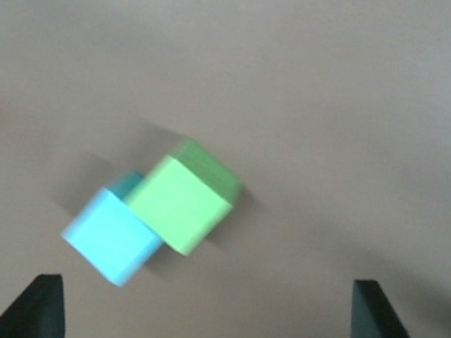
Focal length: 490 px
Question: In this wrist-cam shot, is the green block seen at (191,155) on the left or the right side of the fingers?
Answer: Left

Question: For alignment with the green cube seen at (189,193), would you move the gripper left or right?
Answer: Left

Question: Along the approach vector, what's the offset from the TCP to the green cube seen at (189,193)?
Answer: About 21.8 centimeters

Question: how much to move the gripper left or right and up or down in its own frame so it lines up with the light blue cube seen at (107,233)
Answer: Left 9.8 centimeters and down 5.2 centimeters

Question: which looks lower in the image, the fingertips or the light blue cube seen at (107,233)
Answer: The fingertips

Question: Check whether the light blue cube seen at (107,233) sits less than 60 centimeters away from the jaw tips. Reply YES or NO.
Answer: YES

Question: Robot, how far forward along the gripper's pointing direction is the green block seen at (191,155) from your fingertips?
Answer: About 24.4 centimeters

